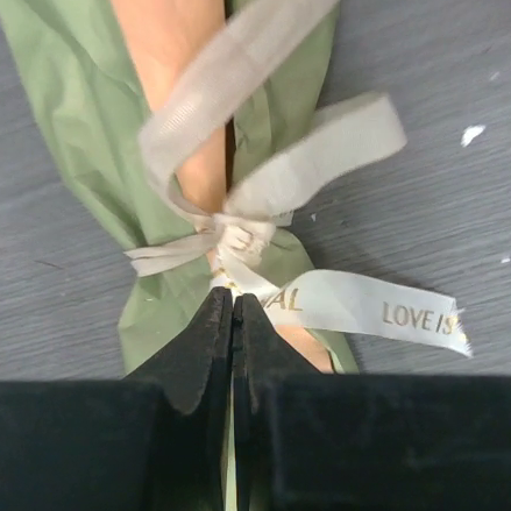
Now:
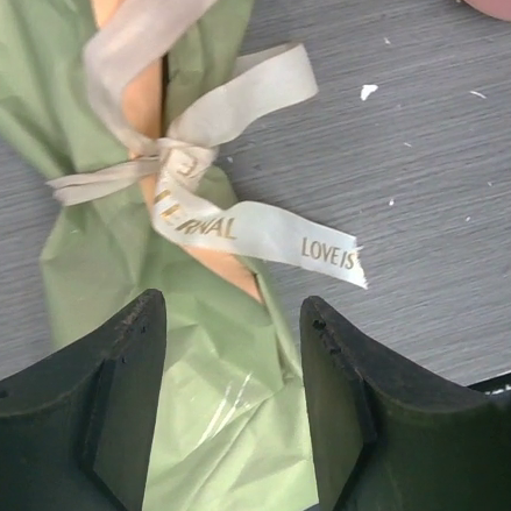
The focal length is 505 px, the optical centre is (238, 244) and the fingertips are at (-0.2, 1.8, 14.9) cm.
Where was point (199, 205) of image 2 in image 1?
[253, 283]
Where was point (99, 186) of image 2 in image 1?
[167, 259]
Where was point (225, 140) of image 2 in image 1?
[291, 207]
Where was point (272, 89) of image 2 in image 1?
[347, 149]
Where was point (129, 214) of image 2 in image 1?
[197, 286]
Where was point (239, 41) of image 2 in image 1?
[315, 97]
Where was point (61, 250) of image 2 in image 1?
[137, 319]
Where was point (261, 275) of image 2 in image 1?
[333, 351]
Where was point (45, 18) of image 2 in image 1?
[114, 99]
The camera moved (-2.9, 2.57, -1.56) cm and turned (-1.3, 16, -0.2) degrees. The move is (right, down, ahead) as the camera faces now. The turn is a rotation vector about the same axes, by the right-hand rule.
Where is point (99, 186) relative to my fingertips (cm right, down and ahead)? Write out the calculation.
Same point in image 1: (167, 259)
Lens distortion: small
With the camera's turn undone = (167, 259) rotated by (1.3, -16, 0.2) degrees = (13, 248)
Disparity in x = 13 - 99 = -86 px
Pixels from centre = 13 - 238 = -225 px
Depth = (focal length * move right - pixels from centre * move ahead) / disparity = (505 * (-2.9) - (-225) * (-1.56)) / (-86) = (-1464.5 - 351) / (-86) = -1815.5 / (-86) = 21.1 cm
Right of the camera = (x - centre x) * depth / focal length = (99 - 238) * 21.1 / 505 = -5.8 cm
Down from the camera = (y - centre y) * depth / focal length = (186 - 244) * 21.1 / 505 = -2.4 cm
From the fingertips = (right, down, depth) - fingertips = (-5.8, -2.4, 21.1) - (-0.2, 1.8, 14.9) = (-5.6, -4.2, 6.2) cm
If I closed now, would that point be between the fingertips? no
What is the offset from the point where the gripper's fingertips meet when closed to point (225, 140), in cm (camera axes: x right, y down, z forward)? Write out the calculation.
Same point in image 1: (291, 207)
Lens distortion: small
With the camera's turn undone = (291, 207) rotated by (1.3, -16, 0.2) degrees = (149, 195)
Disparity in x = 149 - 225 = -76 px
Pixels from centre = 149 - 238 = -89 px
Depth = (focal length * move right - pixels from centre * move ahead) / disparity = (505 * (-2.9) - (-89) * (-1.56)) / (-76) = (-1464.5 - 138.84) / (-76) = -1603.34 / (-76) = 21.1 cm
Right of the camera = (x - centre x) * depth / focal length = (225 - 238) * 21.1 / 505 = -0.5 cm
Down from the camera = (y - centre y) * depth / focal length = (140 - 244) * 21.1 / 505 = -4.3 cm
From the fingertips = (right, down, depth) - fingertips = (-0.5, -4.3, 21.1) - (-0.2, 1.8, 14.9) = (-0.3, -6.1, 6.2) cm
If I closed now, would that point be between the fingertips? no
